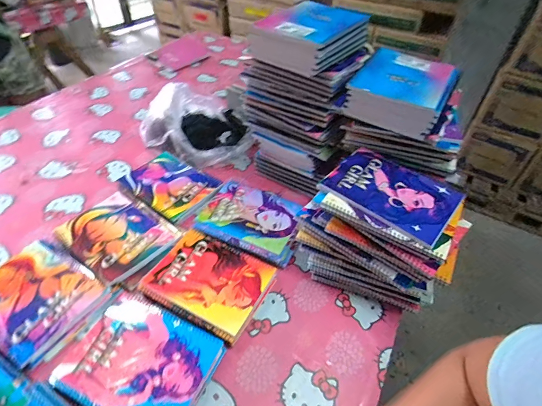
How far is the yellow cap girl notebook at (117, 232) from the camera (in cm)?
66.9
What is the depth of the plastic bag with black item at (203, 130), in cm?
88.5
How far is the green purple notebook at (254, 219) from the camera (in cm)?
71.6
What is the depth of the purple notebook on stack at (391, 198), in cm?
56.8
